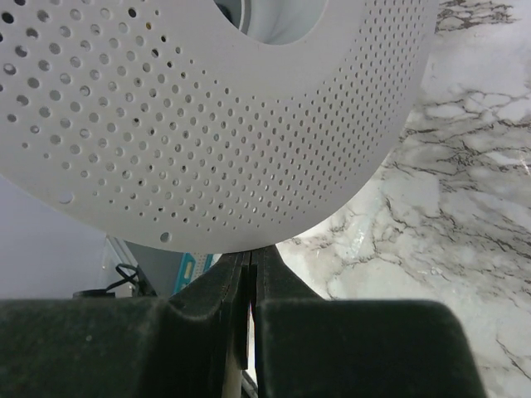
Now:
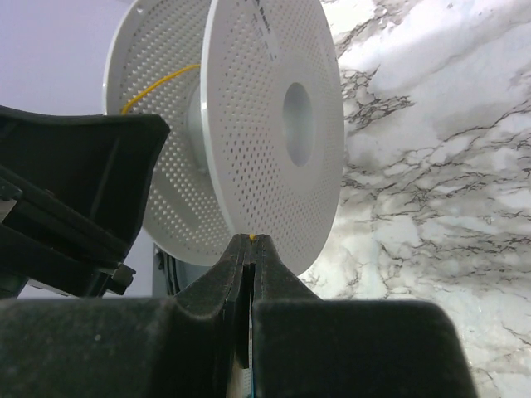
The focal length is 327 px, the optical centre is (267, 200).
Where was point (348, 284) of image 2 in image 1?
[331, 230]
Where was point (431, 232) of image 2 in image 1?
[456, 206]
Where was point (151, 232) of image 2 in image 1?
moved
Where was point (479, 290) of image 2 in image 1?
[487, 292]
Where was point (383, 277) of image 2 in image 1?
[375, 236]
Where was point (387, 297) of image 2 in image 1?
[370, 259]
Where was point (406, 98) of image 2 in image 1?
[507, 8]
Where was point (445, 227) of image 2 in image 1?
[479, 207]
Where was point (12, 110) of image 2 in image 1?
moved
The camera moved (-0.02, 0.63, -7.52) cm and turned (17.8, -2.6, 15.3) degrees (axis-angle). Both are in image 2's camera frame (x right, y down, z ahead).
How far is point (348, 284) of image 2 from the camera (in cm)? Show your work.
Match in image 1: (331, 230)
Lens distortion: small
Without the rotation = (331, 230) rotated by (-17.8, 2.6, -15.3) degrees = (372, 316)
Shift in y = 316 - 284 = 32 px
Pixels from centre = 316 - 200 = 116 px
Depth = (focal length * move down - pixels from centre * move ahead) / shift = (327 * 0.63 - 116 * (-7.52)) / 32 = (206.01 - (-872.32)) / 32 = 1078.33 / 32 = 33.7 cm
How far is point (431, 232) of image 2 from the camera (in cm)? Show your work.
Match in image 1: (456, 206)
Lens distortion: small
Without the rotation = (456, 206) rotated by (-17.8, 2.6, -15.3) degrees = (491, 255)
Shift in x = 491 - 431 = 60 px
Pixels from centre = 491 - 267 = 224 px
Depth = (focal length * move right - pixels from centre * move ahead) / shift = (327 * (-0.02) - 224 * (-7.52)) / 60 = (-6.54 - (-1684.48)) / 60 = 1677.94 / 60 = 28.0 cm
